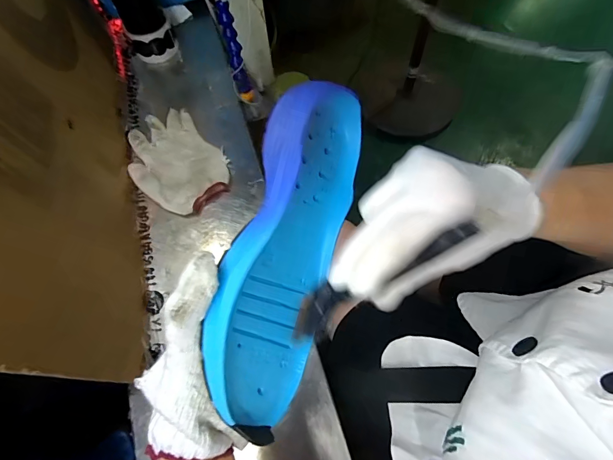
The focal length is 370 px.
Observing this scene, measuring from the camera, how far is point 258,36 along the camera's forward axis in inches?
35.43

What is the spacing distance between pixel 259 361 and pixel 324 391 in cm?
24.5

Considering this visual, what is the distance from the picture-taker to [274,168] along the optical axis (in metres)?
0.276

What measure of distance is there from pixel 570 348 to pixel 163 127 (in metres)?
0.626

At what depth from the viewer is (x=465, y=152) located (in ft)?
5.294

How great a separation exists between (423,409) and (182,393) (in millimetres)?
248

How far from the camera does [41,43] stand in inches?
17.72

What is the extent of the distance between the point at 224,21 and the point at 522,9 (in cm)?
242.5

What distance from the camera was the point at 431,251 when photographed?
210mm

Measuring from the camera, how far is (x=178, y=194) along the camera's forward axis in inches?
22.94

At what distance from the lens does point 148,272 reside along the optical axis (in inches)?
21.44

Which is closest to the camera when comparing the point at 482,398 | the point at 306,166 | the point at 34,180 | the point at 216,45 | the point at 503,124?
the point at 482,398

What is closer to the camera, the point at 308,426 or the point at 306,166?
the point at 306,166

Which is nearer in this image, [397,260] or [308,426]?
[397,260]

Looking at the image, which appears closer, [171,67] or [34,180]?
[34,180]

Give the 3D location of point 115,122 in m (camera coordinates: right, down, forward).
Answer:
(-0.314, -0.177, 0.612)

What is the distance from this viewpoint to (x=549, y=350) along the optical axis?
0.722ft

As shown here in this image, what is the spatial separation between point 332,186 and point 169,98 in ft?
1.722

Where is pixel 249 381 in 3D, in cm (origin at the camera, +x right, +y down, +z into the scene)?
(-3.8, 10.1, 24.8)

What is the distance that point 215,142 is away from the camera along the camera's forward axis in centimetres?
65.3

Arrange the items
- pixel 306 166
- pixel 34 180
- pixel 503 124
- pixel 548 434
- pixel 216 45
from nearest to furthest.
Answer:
pixel 548 434, pixel 306 166, pixel 34 180, pixel 216 45, pixel 503 124

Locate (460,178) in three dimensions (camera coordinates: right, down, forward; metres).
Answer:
(0.096, -0.032, 0.231)

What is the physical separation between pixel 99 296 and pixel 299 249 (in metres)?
0.263
